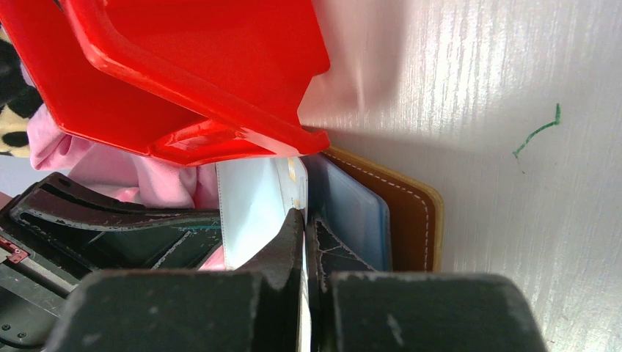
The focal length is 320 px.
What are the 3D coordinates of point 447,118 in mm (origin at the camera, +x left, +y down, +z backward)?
(-43, -18, -99)

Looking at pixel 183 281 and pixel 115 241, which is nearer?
pixel 183 281

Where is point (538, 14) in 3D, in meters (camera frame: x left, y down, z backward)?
(-0.054, -0.039, -0.074)

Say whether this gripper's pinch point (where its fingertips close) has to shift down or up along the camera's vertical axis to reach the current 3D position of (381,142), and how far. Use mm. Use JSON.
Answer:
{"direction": "up", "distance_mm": 30}

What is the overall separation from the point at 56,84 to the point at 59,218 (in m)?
0.070

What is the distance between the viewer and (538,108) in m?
0.082

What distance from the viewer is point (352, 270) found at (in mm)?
78

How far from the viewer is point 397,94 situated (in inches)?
4.25

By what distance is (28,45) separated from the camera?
0.141 metres

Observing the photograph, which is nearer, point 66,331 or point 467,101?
point 66,331

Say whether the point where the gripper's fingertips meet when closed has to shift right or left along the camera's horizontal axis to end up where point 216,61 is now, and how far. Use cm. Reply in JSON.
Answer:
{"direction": "left", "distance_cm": 2.4}

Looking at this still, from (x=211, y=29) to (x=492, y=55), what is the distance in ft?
0.251

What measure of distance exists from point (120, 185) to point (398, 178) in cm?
19.1

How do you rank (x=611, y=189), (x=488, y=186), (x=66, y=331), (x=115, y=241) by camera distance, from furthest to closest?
(x=115, y=241) > (x=488, y=186) > (x=611, y=189) > (x=66, y=331)

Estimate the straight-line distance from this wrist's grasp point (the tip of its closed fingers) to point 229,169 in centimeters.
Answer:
6.0

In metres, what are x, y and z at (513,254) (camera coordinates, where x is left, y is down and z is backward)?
(-0.066, 0.025, -0.102)

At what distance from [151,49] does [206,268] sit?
186mm

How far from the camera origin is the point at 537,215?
0.303 ft

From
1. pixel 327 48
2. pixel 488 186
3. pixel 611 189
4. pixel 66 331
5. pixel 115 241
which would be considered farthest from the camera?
pixel 115 241

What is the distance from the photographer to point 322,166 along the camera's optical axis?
0.144 m

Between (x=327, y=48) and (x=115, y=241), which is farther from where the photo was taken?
(x=115, y=241)

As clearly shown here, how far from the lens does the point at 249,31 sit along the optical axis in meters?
0.097

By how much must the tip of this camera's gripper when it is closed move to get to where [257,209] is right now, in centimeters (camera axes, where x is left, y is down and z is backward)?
(3.0, 0.3, -4.2)

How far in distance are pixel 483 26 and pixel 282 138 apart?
0.203 feet

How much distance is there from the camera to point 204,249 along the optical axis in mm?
226

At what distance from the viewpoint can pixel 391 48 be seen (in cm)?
10.3

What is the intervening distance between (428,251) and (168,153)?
140mm
